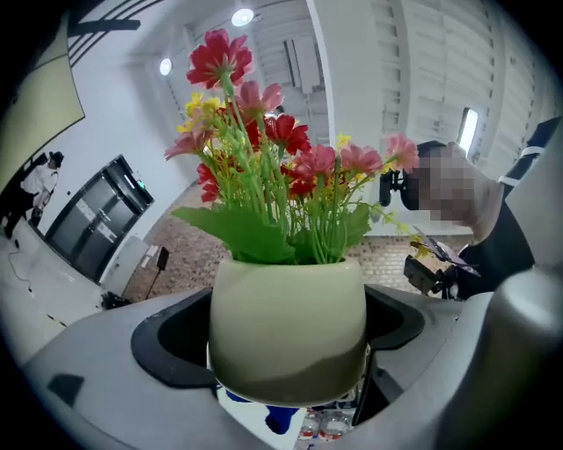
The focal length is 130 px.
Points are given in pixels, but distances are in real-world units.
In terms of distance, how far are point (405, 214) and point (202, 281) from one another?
331.6cm

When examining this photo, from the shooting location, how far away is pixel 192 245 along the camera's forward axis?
7.807 feet

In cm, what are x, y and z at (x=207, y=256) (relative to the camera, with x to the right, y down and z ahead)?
(-138.0, 57.9, 213.0)

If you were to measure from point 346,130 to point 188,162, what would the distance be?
616.1 cm

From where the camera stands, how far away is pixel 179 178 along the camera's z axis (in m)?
4.317

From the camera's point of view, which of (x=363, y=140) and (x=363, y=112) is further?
(x=363, y=140)

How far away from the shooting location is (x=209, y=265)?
6.479 ft

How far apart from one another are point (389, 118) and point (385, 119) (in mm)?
47

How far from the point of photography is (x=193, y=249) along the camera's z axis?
2.303 m

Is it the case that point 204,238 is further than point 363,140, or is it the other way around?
point 204,238

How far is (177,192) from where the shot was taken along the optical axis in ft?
14.117

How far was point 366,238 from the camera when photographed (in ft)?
5.794

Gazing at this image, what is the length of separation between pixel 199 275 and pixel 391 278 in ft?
9.066

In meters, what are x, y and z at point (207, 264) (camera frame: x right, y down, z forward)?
(-1.312, 0.684, 2.007)

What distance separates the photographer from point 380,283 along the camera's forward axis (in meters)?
1.317

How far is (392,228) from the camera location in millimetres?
1731

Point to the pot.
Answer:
(289, 326)

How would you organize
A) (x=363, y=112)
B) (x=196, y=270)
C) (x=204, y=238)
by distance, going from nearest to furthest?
(x=363, y=112) → (x=196, y=270) → (x=204, y=238)
